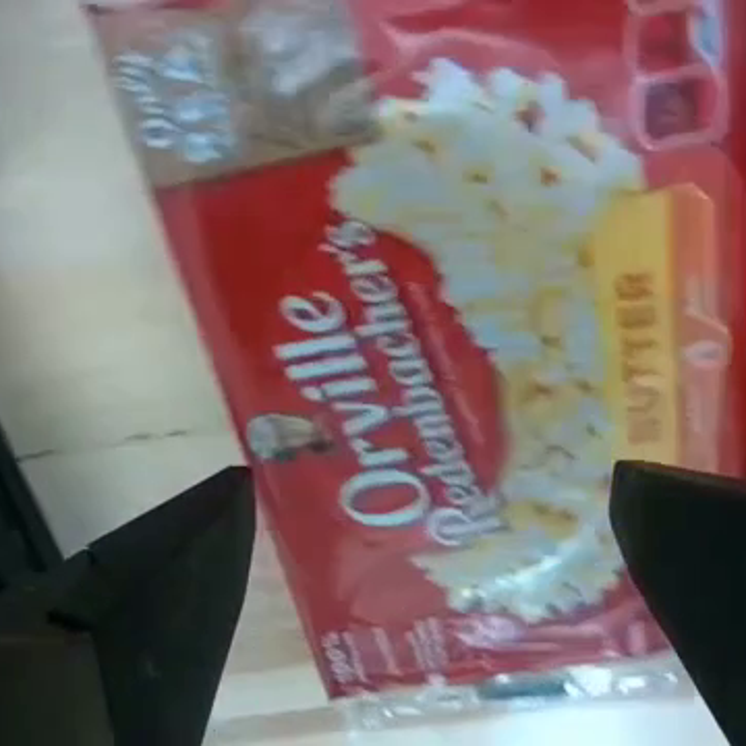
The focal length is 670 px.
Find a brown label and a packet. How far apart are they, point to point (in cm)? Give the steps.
Brown label: pixel (241, 81), depth ~ 10.2 cm
Packet: pixel (448, 168), depth ~ 10.8 cm
Gap in the image plane ~ 3.4 cm
Depth gap = 10.8 - 10.2 = 0.6 cm
Straight-line distance = sqrt(gap in the image plane**2 + depth gap**2) = sqrt(3.4**2 + 0.6**2) = 3.5 cm
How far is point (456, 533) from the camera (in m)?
0.14
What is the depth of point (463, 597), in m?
0.15
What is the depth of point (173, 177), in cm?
10.8
